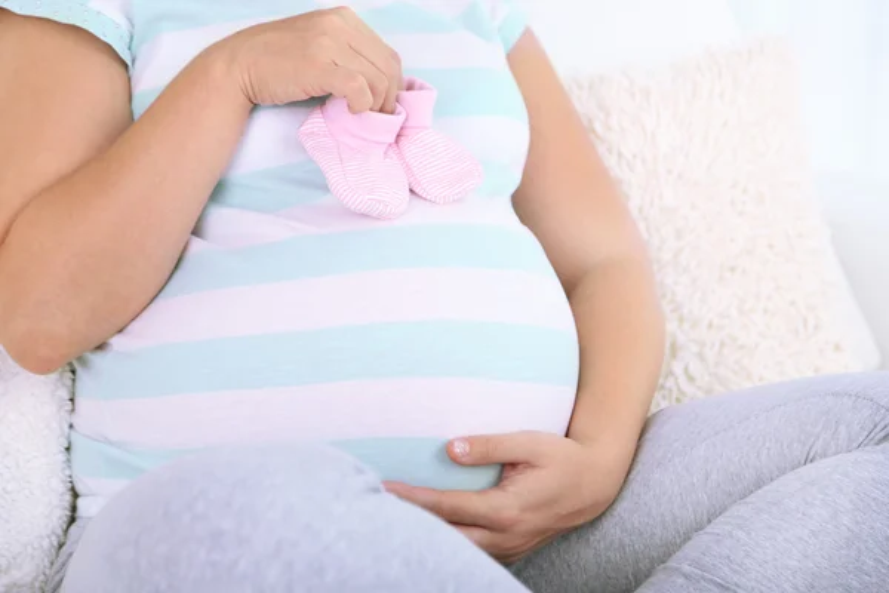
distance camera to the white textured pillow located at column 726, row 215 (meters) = 1.33
